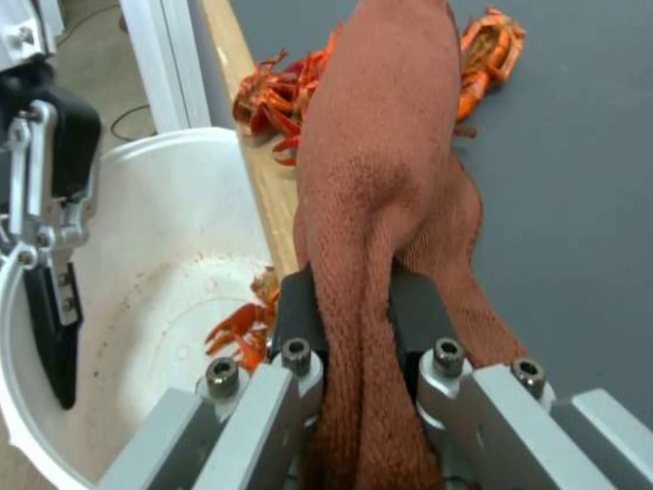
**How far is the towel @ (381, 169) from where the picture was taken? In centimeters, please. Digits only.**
12.0

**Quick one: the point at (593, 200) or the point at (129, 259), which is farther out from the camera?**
point at (129, 259)

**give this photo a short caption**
robot gripper holding a brown cloth

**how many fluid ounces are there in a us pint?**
there are 16 us fluid ounces in a us pint.

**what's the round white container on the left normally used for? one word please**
trash

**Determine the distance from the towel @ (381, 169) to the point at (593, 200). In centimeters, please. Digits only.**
15.9

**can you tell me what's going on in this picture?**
a robot gripper is holding a reddish-brown cloth over the edge of a grey table, with orange-red crayfish scraps on the table and in a white bin beside it.

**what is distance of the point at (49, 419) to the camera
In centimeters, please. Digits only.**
18.4

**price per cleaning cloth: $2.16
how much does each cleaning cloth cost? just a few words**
$2.16 each

